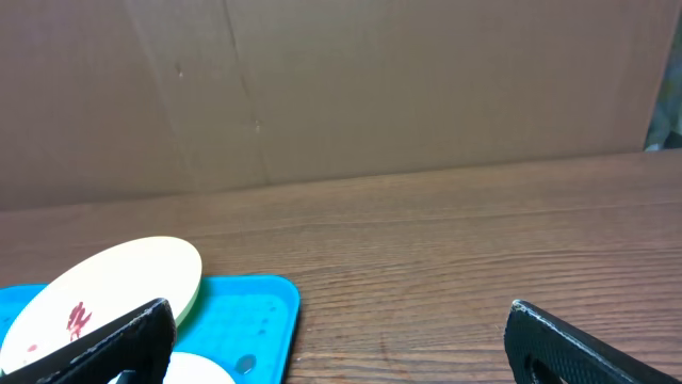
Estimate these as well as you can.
Question: how far away is the cardboard wall at x=341, y=86 from the camera in this shot
I need it in centimeters. Format: JSON
Answer: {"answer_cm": 56.6}

Question: how far away is the turquoise tray at x=250, y=309 from the camera in this shot
I need it in centimeters. Format: JSON
Answer: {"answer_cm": 35.9}

Question: how far away is point x=514, y=269 from the camera in this shot
I need it in centimeters. Format: JSON
Answer: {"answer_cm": 36.6}

Question: how far away is point x=109, y=124 from the camera in this shot
I need it in centimeters. Format: JSON
Answer: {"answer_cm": 61.6}

Question: how far away is point x=647, y=72 from the camera in this shot
I need it in centimeters. Format: JSON
Answer: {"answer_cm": 52.9}

Question: how far away is point x=528, y=213 from the camera in this shot
I need it in centimeters. Format: JSON
Answer: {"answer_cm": 45.7}

Question: In this photo, does point x=441, y=93 lie less than 23 cm from the point the shot was taken from? Format: JSON
Answer: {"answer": false}

Question: How far is point x=34, y=223 from where the picture was taken (centimeters)? Format: JSON
Answer: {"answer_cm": 64.4}

